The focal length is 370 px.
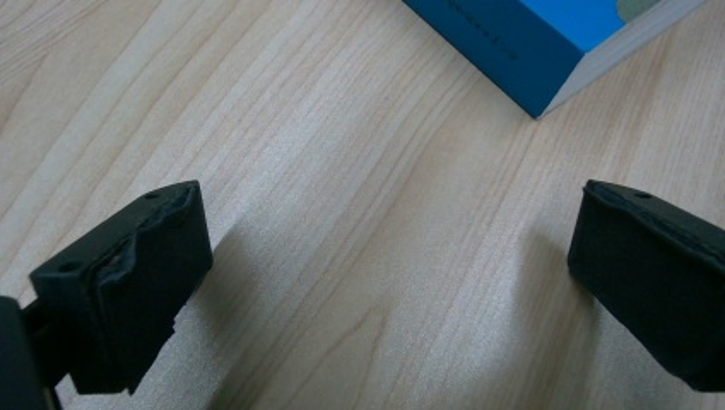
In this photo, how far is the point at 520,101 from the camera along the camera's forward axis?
11.4 centimetres

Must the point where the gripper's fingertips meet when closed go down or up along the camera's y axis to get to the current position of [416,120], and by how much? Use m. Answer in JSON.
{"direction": "up", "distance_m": 0.028}

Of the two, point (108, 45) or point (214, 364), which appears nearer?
point (214, 364)

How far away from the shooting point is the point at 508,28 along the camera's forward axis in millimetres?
101

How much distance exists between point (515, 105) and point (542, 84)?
1.3cm

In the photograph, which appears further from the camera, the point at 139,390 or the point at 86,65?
the point at 86,65

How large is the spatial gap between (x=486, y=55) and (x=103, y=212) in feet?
0.394

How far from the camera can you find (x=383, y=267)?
0.315ft

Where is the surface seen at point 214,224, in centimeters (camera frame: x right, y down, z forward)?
(-4.0, 0.5, 10.0)

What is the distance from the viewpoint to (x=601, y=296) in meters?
0.079

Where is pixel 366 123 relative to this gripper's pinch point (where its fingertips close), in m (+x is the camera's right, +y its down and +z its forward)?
(-0.009, -0.027, 0.001)

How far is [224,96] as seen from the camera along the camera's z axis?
4.56 inches

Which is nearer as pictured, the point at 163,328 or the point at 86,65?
the point at 163,328

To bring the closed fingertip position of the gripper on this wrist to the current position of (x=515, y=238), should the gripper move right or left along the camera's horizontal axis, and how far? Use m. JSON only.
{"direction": "right", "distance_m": 0.031}

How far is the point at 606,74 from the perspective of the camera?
0.396ft

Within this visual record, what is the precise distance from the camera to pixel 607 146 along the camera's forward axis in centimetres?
11.0

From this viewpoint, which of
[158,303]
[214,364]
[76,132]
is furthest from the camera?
[76,132]

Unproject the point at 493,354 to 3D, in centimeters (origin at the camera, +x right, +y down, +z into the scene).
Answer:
(3.1, 3.6, 8.8)

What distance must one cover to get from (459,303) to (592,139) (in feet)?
0.217

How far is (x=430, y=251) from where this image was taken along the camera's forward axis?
9.8 cm

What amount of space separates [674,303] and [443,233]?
49 mm

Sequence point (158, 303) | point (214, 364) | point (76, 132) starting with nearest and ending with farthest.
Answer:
1. point (158, 303)
2. point (214, 364)
3. point (76, 132)

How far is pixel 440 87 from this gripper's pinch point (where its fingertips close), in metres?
0.042

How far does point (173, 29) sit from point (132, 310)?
107 millimetres

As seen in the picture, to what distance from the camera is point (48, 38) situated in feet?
0.409

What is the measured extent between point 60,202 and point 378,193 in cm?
8.8

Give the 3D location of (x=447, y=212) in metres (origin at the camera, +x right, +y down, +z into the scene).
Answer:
(0.023, 0.002, 0.102)
